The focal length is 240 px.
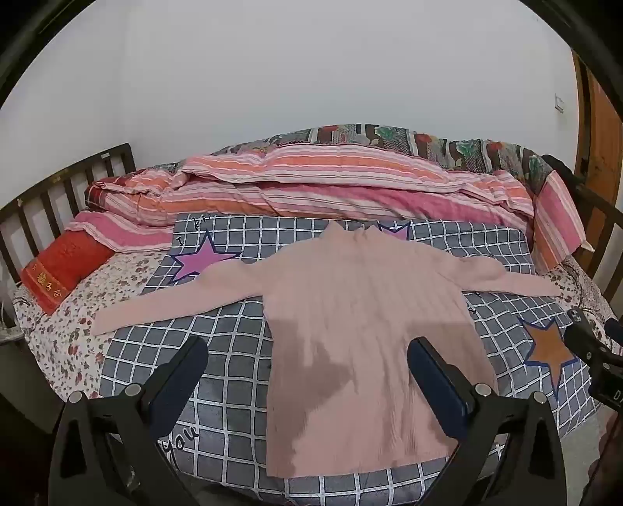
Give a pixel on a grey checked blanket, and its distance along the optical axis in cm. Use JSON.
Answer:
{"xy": [233, 388], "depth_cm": 28.3}

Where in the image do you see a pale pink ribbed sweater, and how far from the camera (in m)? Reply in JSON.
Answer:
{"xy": [349, 311], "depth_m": 0.385}

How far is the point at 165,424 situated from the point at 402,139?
79.4 cm

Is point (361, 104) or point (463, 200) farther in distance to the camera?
point (361, 104)

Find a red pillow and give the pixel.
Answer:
[62,268]

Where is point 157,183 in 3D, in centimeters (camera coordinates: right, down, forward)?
(-50.6, -29.6, 65.1)

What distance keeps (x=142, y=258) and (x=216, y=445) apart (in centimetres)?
55.7

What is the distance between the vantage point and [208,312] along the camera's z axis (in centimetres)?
39.7

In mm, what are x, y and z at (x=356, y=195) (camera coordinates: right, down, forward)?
(120, -188, 566)

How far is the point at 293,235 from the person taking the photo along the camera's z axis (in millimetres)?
571

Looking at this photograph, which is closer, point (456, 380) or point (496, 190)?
point (456, 380)

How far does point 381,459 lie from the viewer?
0.205 m

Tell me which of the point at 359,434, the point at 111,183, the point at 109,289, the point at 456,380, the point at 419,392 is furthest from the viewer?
the point at 111,183

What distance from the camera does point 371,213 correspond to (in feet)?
1.901

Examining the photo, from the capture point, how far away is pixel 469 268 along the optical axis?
44.6cm

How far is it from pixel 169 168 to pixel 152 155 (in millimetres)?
320

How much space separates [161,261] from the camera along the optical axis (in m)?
0.532

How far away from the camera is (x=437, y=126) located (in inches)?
23.82

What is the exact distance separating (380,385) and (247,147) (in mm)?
740

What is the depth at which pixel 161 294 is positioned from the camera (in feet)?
1.379
